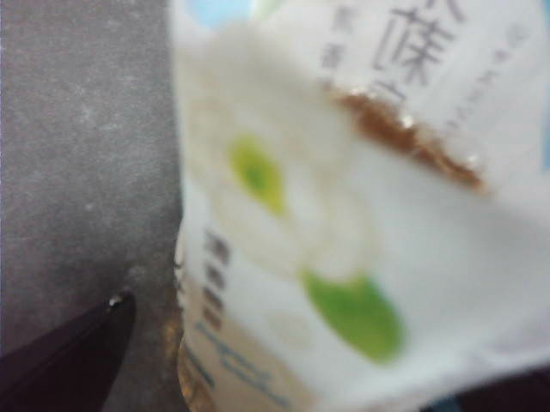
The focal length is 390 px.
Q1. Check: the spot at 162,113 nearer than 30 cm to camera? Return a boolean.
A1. true

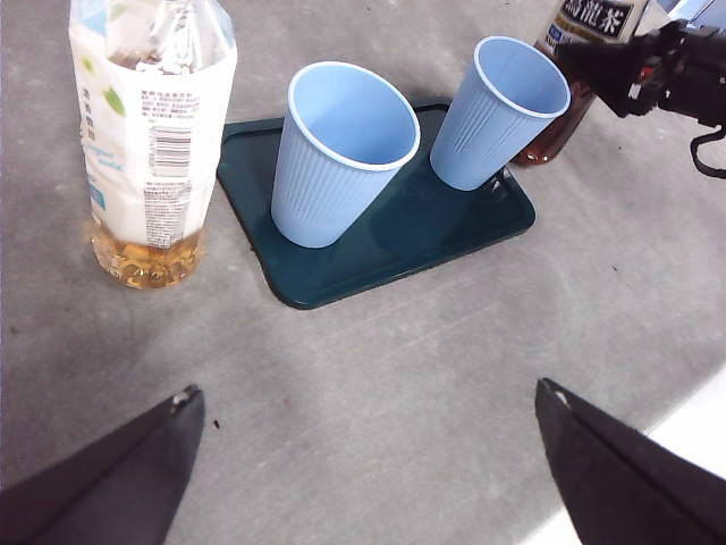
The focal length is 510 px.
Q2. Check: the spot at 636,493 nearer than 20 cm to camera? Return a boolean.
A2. true

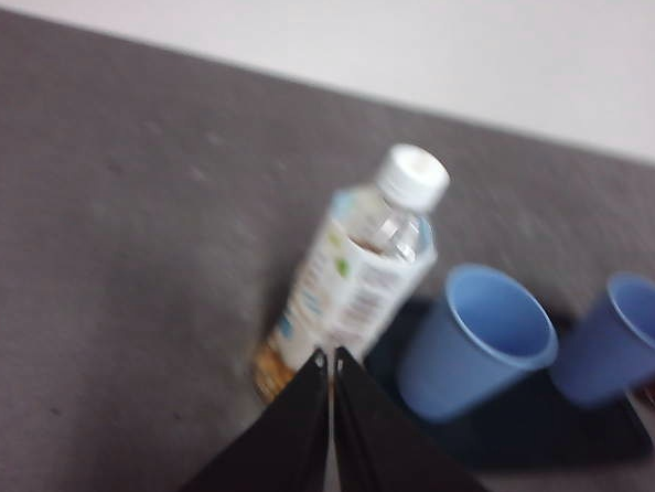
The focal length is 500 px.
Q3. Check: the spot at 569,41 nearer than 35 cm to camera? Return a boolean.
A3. false

